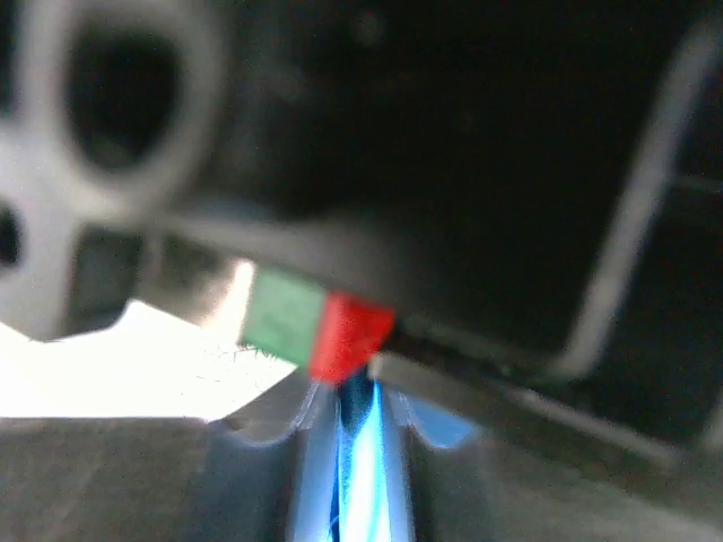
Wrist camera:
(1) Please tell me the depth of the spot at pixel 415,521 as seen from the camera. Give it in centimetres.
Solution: 5.3 centimeters
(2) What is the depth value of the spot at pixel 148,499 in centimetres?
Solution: 3.0 centimeters
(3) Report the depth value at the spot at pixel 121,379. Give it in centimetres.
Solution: 13.6 centimeters
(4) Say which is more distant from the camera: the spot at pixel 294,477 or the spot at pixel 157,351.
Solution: the spot at pixel 157,351
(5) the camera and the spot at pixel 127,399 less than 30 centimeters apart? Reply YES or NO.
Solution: YES
